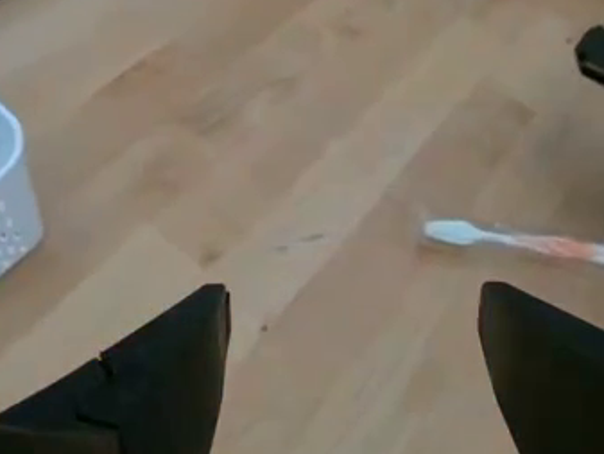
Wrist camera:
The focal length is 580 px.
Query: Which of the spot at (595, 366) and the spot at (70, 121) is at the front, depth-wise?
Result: spot at (595, 366)
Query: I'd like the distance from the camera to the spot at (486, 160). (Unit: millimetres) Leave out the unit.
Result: 394
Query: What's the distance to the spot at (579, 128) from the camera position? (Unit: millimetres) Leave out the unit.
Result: 421
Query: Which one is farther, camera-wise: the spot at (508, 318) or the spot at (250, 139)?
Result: spot at (250, 139)
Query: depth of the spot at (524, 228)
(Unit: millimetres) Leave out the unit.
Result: 372
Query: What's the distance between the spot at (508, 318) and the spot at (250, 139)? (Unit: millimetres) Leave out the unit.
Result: 297
